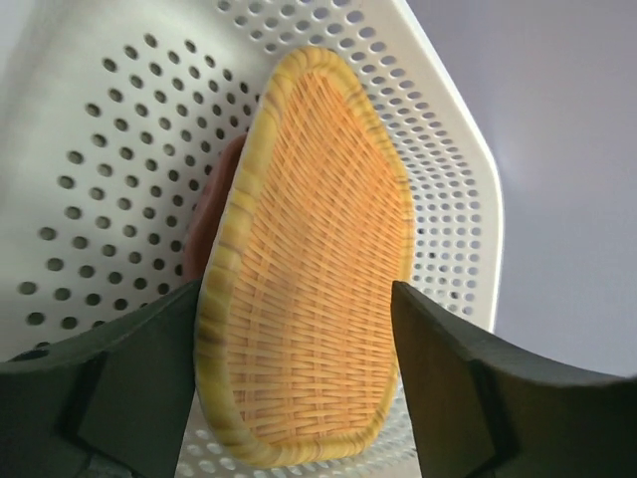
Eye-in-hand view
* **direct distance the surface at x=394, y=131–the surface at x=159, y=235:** 16.6 centimeters.
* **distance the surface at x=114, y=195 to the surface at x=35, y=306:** 5.3 centimeters.
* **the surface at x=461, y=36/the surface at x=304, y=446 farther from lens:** The surface at x=461, y=36.
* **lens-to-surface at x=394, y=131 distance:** 26.4 centimeters.
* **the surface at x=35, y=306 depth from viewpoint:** 14.4 centimeters.
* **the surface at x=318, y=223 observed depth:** 21.8 centimeters.
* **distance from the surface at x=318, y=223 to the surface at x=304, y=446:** 11.3 centimeters.
